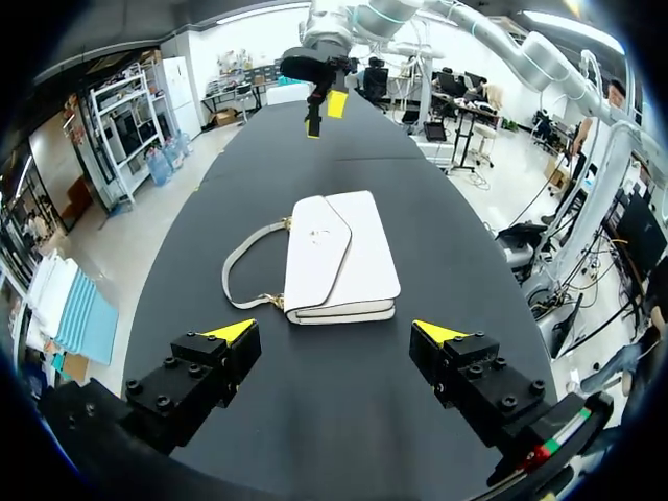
(1) Is the distance from the camera to the spot at pixel column 237, row 125 greater than the distance to the spot at pixel column 350, row 100? (yes/no)
Solution: Yes
(2) What's the camera depth reading for the handbag seen at column 338, row 255? Give it in m.
Solution: Depth: 0.272 metres.
(3) Report the depth value at the spot at pixel column 492, row 375. Give it in m.
Solution: The spot at pixel column 492, row 375 sits about 0.051 metres away.
(4) What's the distance from my viewpoint to the spot at pixel column 423, row 294? Give it in m.
Solution: Approximately 0.294 metres.
(5) Camera-to-spot at pixel column 388, row 304 range? Give it in m.
Solution: Depth: 0.241 metres.
(6) Assess if the spot at pixel column 418, row 246 is at a larger distance from the camera than the spot at pixel column 383, row 370. (yes/no)
Solution: Yes
